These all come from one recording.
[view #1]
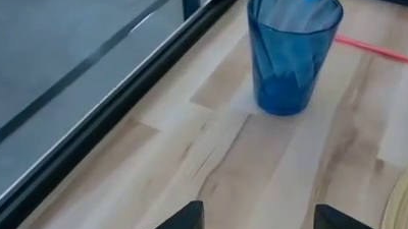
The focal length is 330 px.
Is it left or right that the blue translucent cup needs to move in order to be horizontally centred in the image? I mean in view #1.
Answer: left
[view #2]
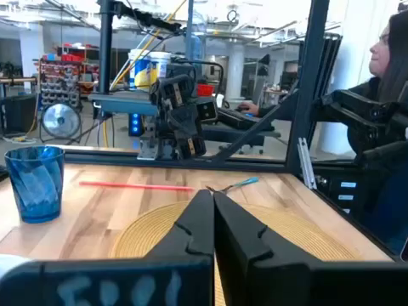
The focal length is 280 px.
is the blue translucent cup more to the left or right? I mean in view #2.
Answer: left
